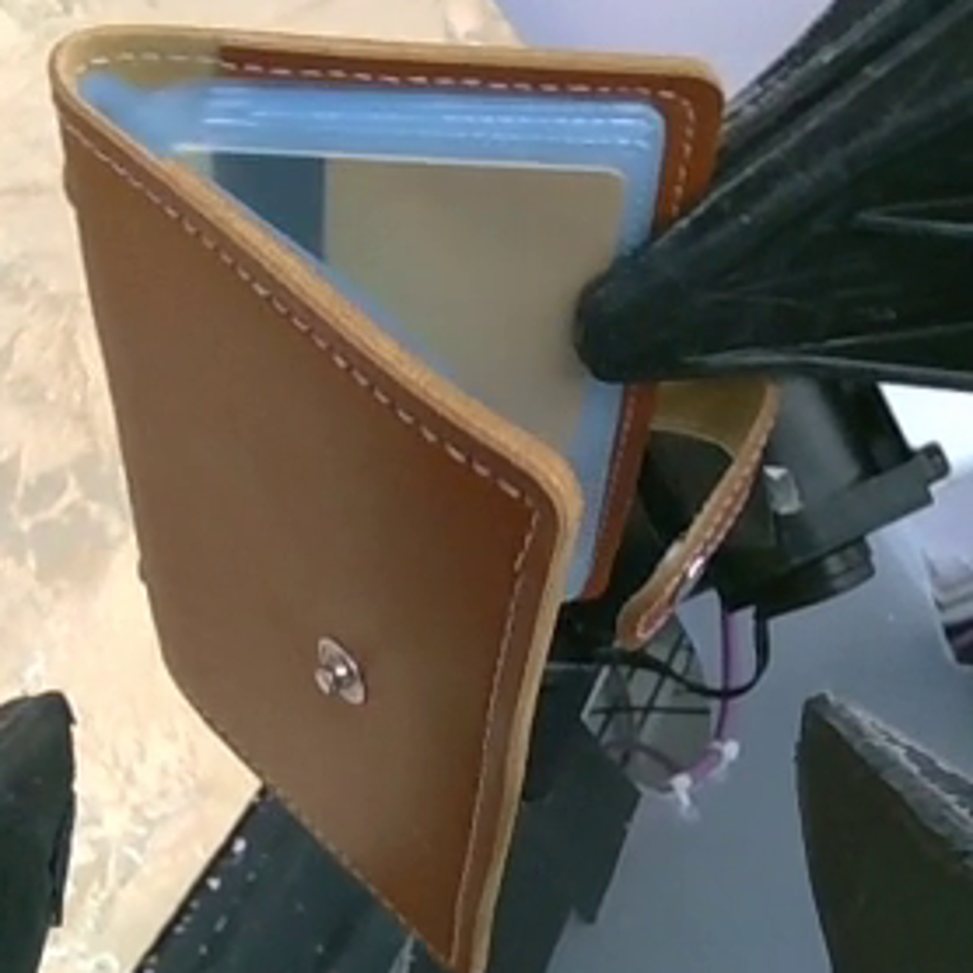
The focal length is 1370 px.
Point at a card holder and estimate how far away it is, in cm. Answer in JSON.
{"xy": [362, 544], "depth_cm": 13.9}
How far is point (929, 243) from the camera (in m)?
0.171
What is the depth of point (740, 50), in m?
0.692
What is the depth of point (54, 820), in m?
0.144
